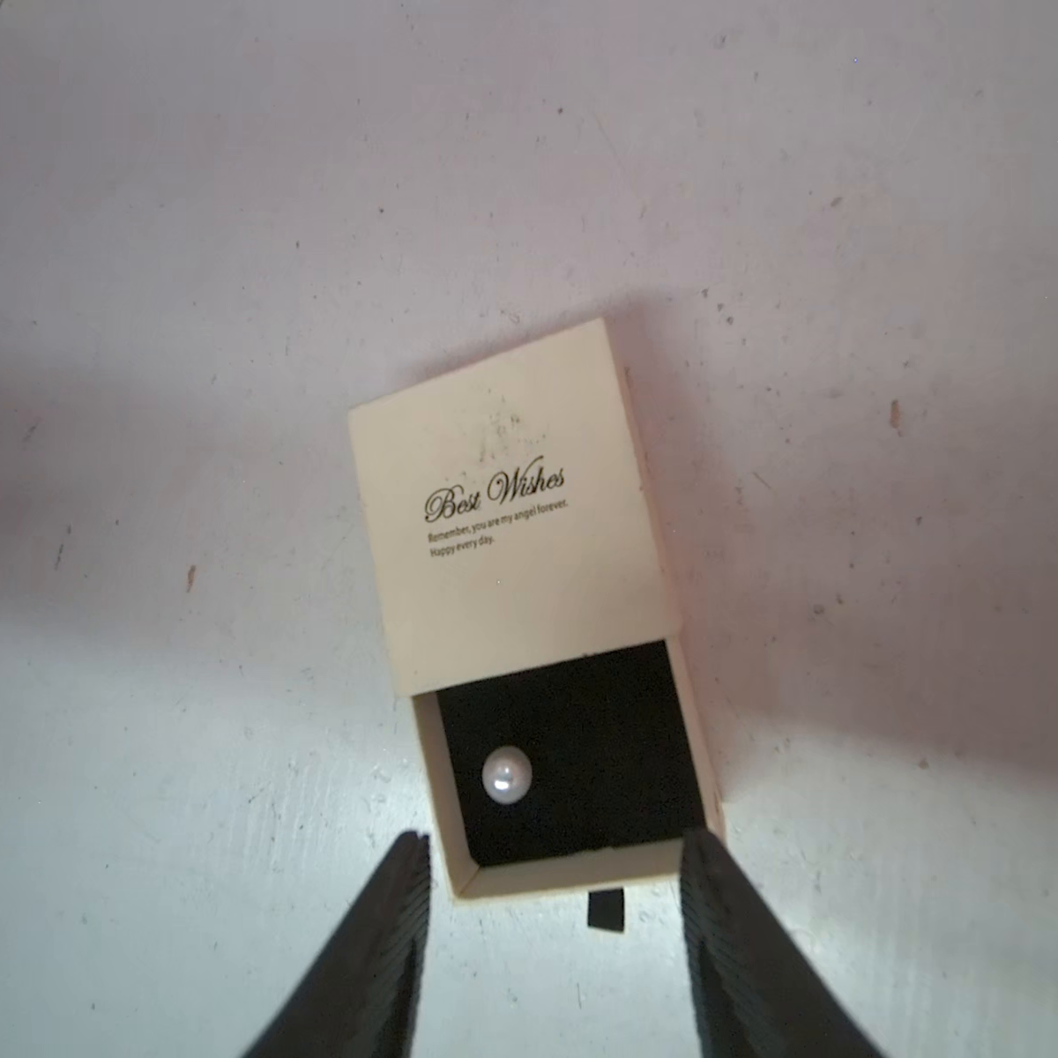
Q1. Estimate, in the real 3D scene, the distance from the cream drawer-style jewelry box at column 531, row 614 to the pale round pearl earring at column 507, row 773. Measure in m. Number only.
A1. 0.042

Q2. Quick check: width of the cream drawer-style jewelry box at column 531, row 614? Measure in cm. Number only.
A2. 8.0

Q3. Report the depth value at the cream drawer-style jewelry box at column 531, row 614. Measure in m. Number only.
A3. 0.158

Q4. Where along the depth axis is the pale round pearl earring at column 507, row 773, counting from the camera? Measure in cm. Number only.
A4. 16.2

